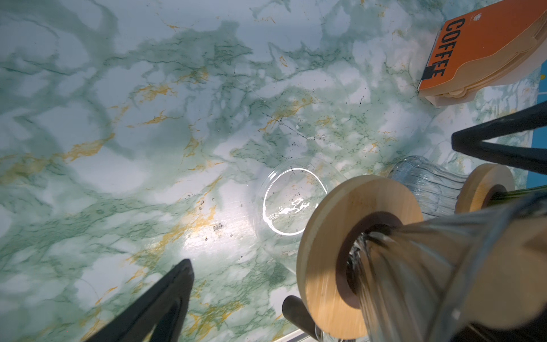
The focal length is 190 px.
**Question:** For this image, is the round wooden collar at x=331, y=237 less than 68 mm away from the camera?
**Answer:** no

**Question:** For this image, determine the depth of the spot at x=411, y=117. Use millimetres. Number only.
**Answer:** 281

**Question:** From the camera, how far is the spot at x=345, y=235, in millimetres? Number only.
**Answer:** 114

**Question:** What distance is the spot at x=440, y=289 from the camera at, in millimetres? Number only.
**Answer:** 63

